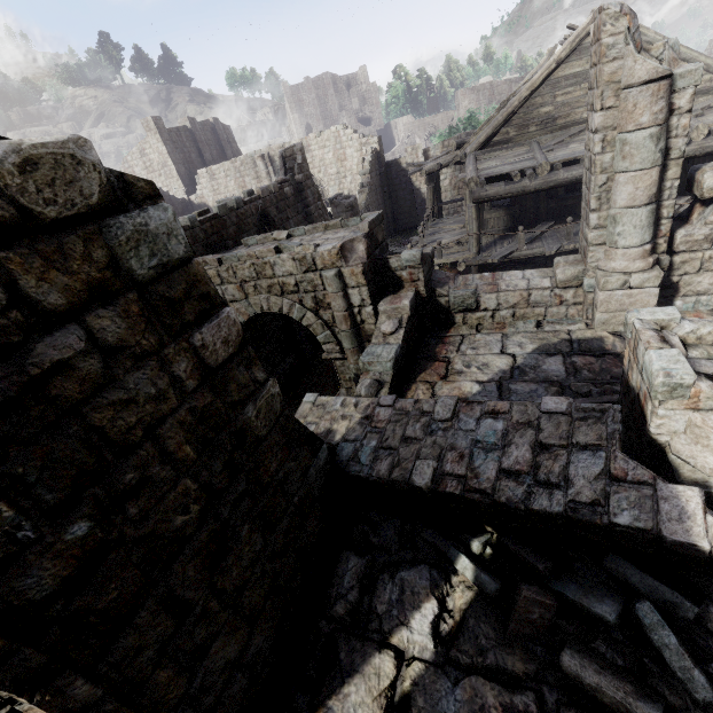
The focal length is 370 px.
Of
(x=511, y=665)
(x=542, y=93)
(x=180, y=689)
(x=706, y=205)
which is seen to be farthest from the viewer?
(x=542, y=93)

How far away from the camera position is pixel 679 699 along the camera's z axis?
9.51 ft

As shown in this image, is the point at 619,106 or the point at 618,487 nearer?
the point at 618,487

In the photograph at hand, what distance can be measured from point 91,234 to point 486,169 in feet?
45.2

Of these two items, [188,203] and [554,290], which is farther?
[188,203]

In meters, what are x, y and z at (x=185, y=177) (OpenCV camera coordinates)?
(-16.79, -17.59, 36.14)

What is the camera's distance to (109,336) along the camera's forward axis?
244 cm

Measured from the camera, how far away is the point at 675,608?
122 inches

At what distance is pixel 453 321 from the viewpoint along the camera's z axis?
9491mm

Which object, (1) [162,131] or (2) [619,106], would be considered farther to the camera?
(1) [162,131]

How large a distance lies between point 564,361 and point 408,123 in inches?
3029

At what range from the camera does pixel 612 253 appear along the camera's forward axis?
23.1 ft

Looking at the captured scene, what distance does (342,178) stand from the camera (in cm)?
3114

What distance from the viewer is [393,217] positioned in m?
32.3

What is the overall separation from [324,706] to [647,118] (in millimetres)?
9030

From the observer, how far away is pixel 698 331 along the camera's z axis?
4014 millimetres

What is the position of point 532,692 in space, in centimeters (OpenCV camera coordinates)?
(160, 306, 332)

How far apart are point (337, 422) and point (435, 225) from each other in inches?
620

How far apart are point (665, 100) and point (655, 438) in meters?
5.53

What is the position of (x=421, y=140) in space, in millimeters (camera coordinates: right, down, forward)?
(12625, -41996, 71198)

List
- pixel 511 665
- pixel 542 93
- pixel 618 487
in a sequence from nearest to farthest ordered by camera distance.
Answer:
1. pixel 618 487
2. pixel 511 665
3. pixel 542 93

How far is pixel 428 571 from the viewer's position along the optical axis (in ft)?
14.6

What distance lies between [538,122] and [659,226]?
9037mm
